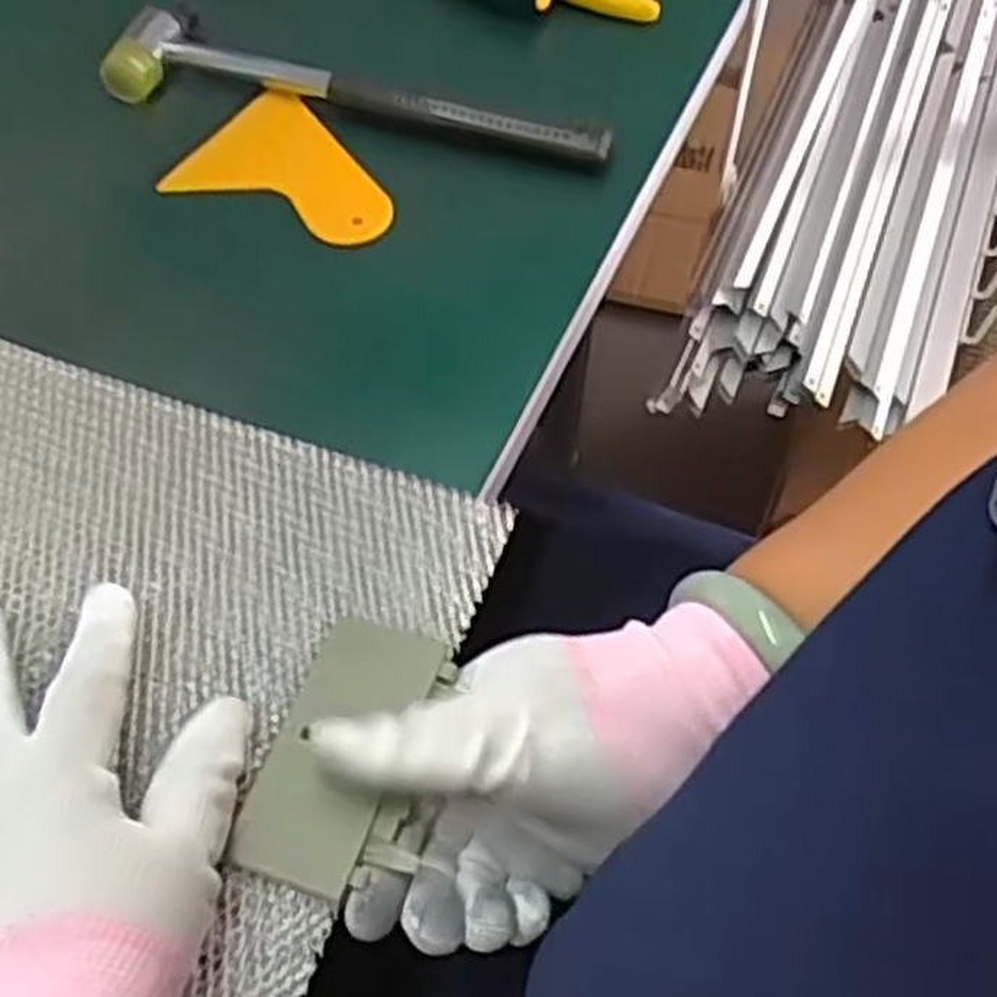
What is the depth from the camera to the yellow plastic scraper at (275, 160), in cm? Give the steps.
Edges: (176, 163), (389, 229)
Physical size parallel to the image plane ≈ 10.1 cm
Size in the image = √((389 − 176)² + (229 − 163)²) = 223 px
Focal length ≈ 1060 px
Distance = focal length × physical size ÷ size in the image = 1060 × 10.1 ÷ 223 = 48.0 cm
